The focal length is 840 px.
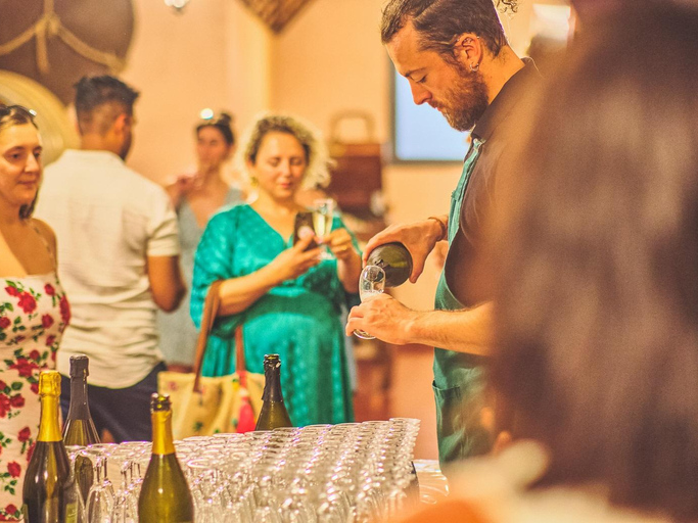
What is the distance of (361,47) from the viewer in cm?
862

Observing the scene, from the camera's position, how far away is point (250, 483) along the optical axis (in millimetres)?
1133

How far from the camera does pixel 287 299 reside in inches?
108

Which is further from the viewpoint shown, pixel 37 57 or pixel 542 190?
pixel 37 57

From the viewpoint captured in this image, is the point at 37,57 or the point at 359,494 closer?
the point at 359,494

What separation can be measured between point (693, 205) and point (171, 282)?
2.63m

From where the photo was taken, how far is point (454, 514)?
71 centimetres

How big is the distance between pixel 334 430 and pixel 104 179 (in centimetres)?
201

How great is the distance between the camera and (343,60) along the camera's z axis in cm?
866

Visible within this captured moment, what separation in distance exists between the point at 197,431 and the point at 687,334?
2118mm

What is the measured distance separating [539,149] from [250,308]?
2.13m

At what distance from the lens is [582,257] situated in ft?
2.07

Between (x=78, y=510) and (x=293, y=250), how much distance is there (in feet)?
4.59

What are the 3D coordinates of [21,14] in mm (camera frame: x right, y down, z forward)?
(-1676, -1265, 4289)

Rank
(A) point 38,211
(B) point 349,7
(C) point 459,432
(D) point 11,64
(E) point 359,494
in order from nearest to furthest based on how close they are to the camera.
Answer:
(E) point 359,494, (C) point 459,432, (A) point 38,211, (D) point 11,64, (B) point 349,7

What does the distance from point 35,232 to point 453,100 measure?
4.48ft

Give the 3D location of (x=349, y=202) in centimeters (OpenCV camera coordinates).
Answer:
(0, -50, 717)

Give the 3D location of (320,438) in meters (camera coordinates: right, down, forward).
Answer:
(-0.04, 0.27, 1.27)

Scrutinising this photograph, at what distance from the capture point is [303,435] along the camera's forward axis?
4.25 feet

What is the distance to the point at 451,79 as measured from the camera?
1662 mm

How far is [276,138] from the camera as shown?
9.79 feet

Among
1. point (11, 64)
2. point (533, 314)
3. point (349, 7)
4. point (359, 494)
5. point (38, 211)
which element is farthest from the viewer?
point (349, 7)

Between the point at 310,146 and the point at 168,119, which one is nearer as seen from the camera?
the point at 310,146
